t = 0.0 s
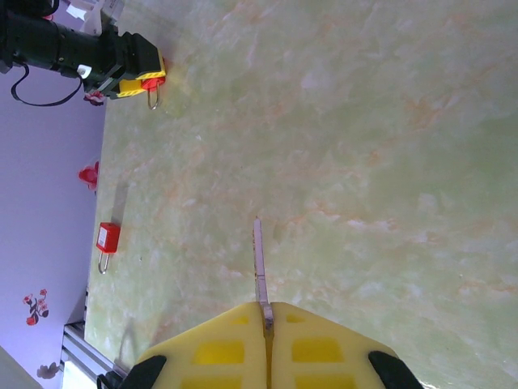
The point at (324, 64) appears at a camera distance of 307 mm.
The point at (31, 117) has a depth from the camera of 615 mm.
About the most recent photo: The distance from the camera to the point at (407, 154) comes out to 249 mm.
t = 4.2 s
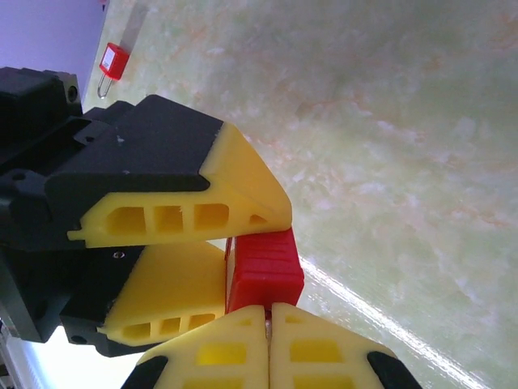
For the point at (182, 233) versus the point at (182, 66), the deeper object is the point at (182, 66).
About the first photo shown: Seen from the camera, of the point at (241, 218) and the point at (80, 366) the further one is the point at (80, 366).
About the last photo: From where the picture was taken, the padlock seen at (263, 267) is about 90 mm away.
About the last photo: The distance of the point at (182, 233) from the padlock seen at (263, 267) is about 26 mm.
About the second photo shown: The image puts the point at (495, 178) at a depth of 225 mm.
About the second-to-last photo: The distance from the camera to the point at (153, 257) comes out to 467 mm.
